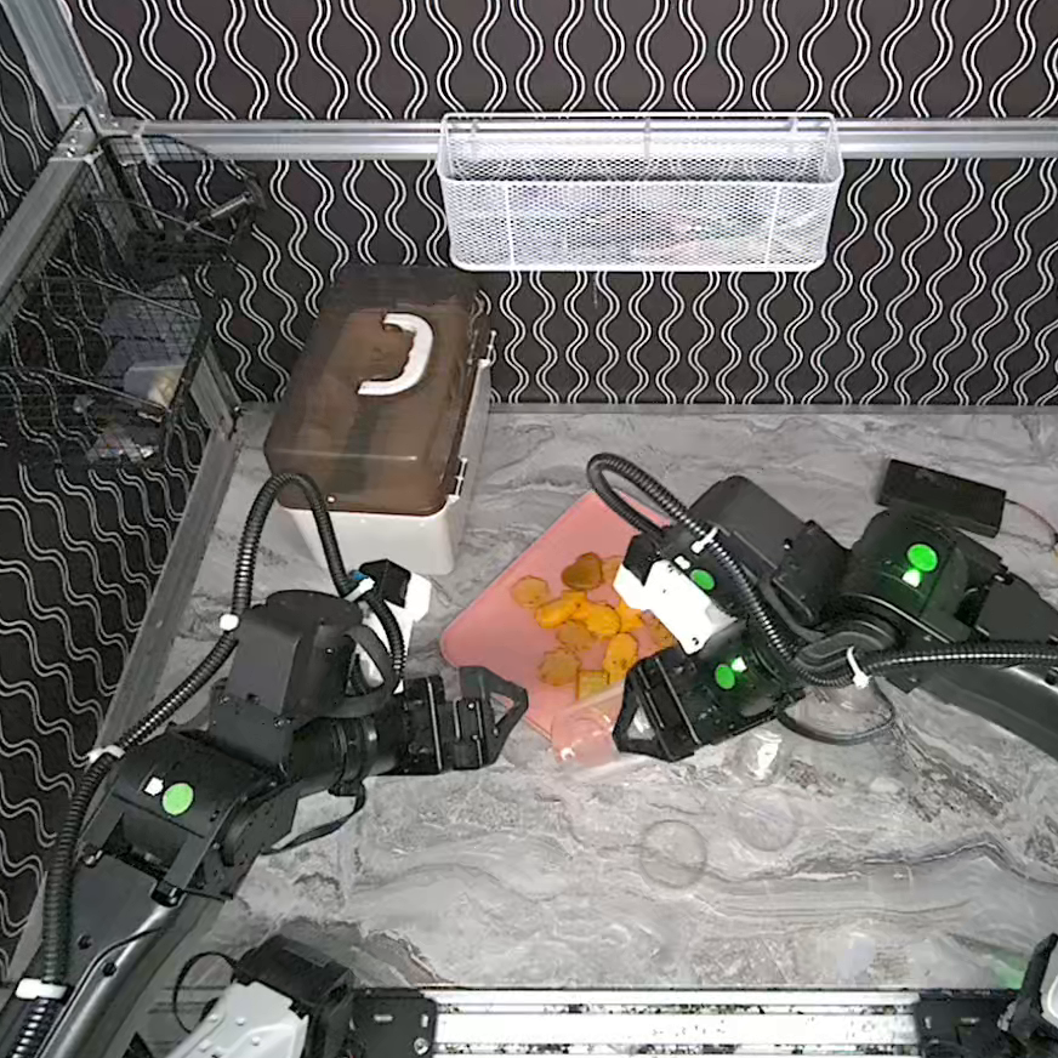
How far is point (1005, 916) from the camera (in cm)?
83.1
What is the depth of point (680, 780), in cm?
91.1
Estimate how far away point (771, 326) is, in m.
1.173
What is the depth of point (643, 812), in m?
0.889
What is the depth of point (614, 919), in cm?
83.1
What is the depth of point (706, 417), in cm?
123.2
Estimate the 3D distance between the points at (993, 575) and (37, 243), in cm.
83.7
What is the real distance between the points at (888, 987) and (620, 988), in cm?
23.5
